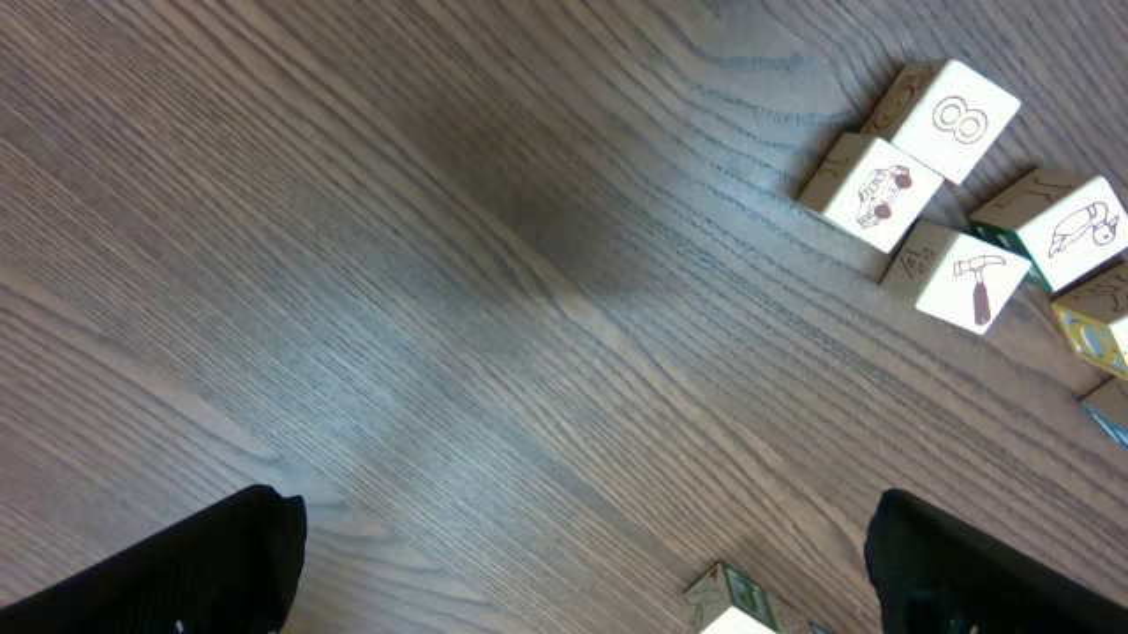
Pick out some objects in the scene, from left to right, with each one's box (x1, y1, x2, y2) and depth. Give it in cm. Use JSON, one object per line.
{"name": "wooden toy block", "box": [798, 134, 943, 252], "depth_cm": 19.5}
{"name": "wooden toy block", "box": [862, 60, 1020, 183], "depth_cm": 18.6}
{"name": "wooden toy block", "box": [881, 222, 1029, 335], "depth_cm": 20.5}
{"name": "wooden toy block", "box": [969, 169, 1128, 292], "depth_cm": 19.6}

